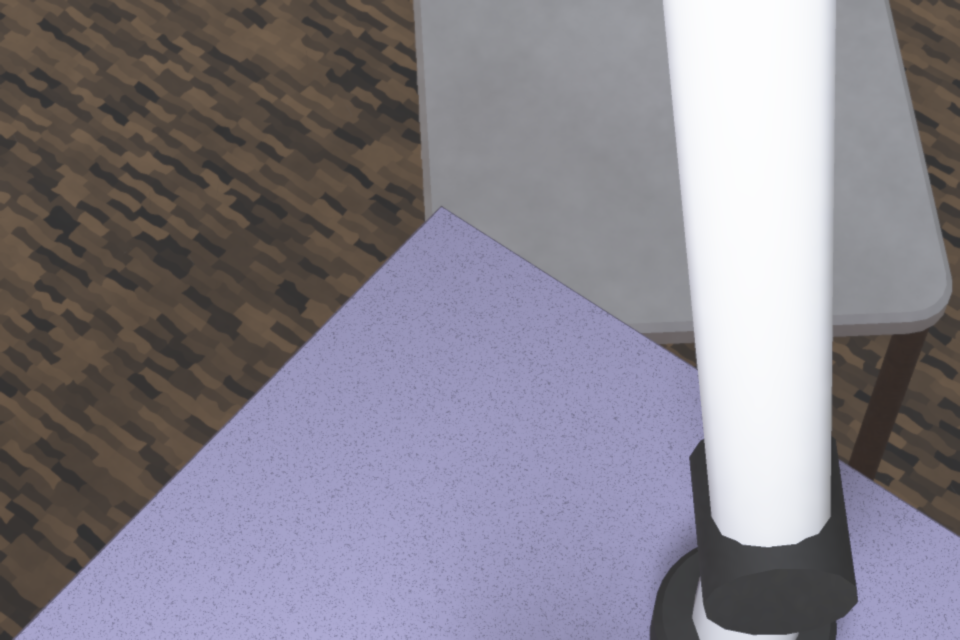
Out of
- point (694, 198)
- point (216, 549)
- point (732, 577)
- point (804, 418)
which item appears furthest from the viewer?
point (216, 549)

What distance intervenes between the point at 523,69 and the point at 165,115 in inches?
27.09

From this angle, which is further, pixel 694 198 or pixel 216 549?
pixel 216 549

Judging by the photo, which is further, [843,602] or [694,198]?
[843,602]

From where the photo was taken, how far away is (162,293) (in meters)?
2.224

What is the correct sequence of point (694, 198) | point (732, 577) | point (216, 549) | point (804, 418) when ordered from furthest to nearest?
1. point (216, 549)
2. point (732, 577)
3. point (804, 418)
4. point (694, 198)

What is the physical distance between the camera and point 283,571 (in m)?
1.068

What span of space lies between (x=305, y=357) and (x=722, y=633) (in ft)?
0.981

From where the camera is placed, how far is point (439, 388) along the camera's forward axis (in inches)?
44.55

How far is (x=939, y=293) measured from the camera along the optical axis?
5.514 ft

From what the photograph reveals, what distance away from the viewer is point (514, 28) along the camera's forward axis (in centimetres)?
183.5

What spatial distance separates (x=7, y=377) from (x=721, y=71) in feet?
5.406

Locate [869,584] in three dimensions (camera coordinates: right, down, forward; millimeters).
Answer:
(207, 140, 1068)

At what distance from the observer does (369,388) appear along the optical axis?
113.1 centimetres

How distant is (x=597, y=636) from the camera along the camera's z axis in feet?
3.444

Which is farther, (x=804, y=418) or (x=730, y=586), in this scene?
(x=730, y=586)

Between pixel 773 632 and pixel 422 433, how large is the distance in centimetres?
25.5

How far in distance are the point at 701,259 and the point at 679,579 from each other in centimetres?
34.0

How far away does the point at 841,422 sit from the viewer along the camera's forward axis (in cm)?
214.5

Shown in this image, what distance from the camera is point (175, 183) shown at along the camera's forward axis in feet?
7.572

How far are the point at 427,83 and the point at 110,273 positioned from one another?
1.944ft

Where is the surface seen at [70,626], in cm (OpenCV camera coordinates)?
(-21.3, 16.0, 104.9)

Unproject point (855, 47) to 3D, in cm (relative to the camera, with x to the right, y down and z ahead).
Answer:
(34.1, -24.7, 182.8)
